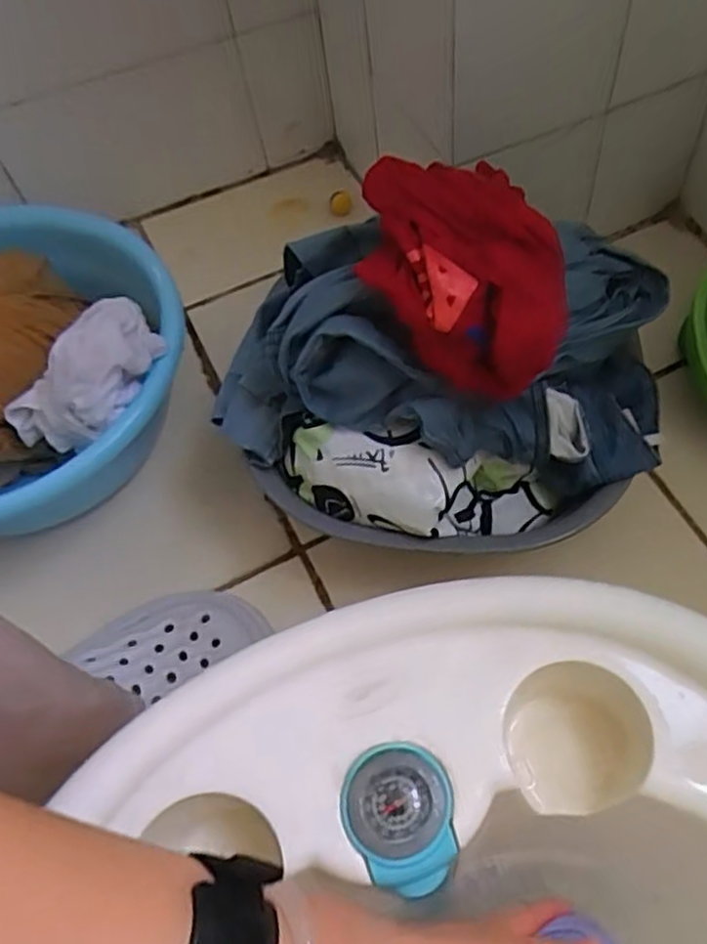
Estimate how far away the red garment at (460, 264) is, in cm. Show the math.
Endpoints: (483, 161), (483, 397)
Physical size ≈ 14.0 cm
Apparent size = 397 - 161 = 236 px
Focal length ≈ 720 px
Distance = focal length × physical size / apparent size = 720 × 14.0 / 236 = 42.7 cm
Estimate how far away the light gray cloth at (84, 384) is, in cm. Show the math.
Endpoints: (135, 302), (28, 446)
Physical size ≈ 13.9 cm
Apparent size = √((135 - 28)² + (446 - 302)²) = 179 px
Distance = focal length × physical size / apparent size = 720 × 13.9 / 179 = 55.9 cm
